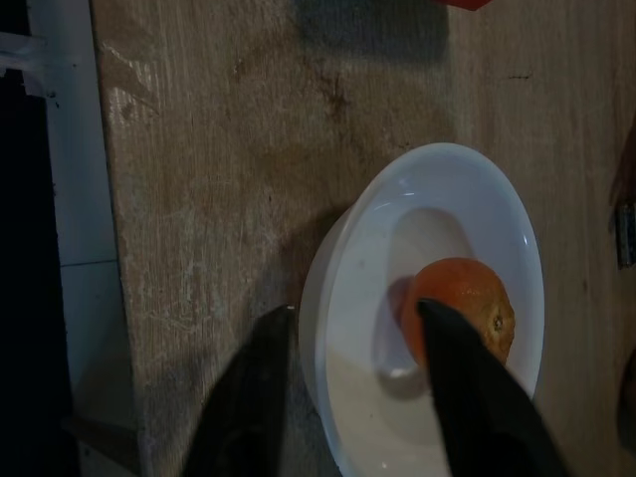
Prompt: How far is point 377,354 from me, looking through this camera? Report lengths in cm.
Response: About 20.4 cm

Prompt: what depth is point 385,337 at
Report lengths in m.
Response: About 0.206 m

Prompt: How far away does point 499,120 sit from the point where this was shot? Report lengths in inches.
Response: About 11.2 in

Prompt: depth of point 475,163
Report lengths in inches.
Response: About 7.2 in

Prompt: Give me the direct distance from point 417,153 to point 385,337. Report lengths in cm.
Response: About 9.4 cm

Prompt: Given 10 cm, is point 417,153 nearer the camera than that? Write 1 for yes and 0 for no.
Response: 0

